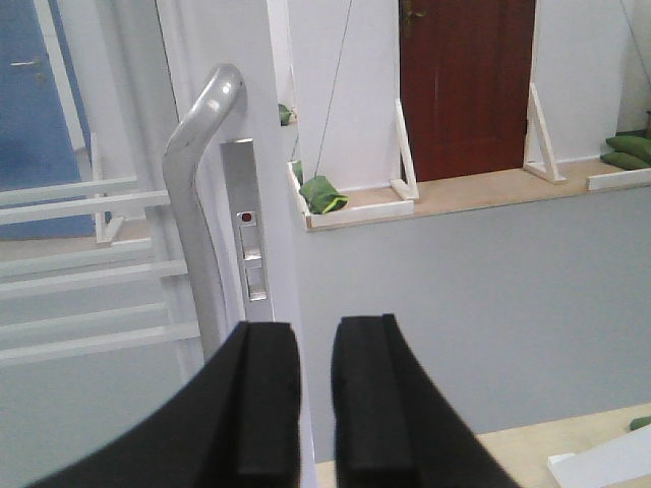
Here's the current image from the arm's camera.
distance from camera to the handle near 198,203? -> approx. 38.8 centimeters
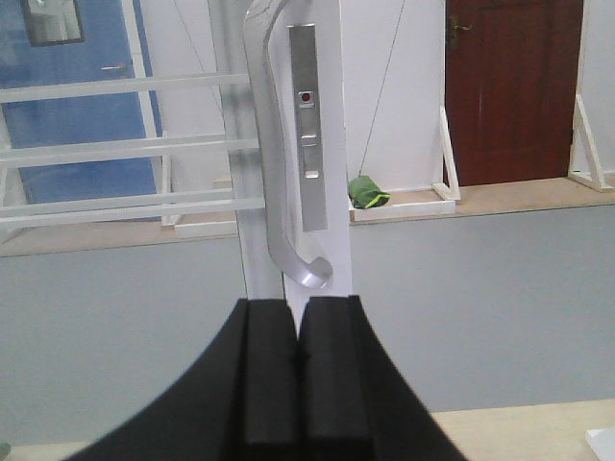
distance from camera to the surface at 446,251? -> approx. 228.5 centimeters
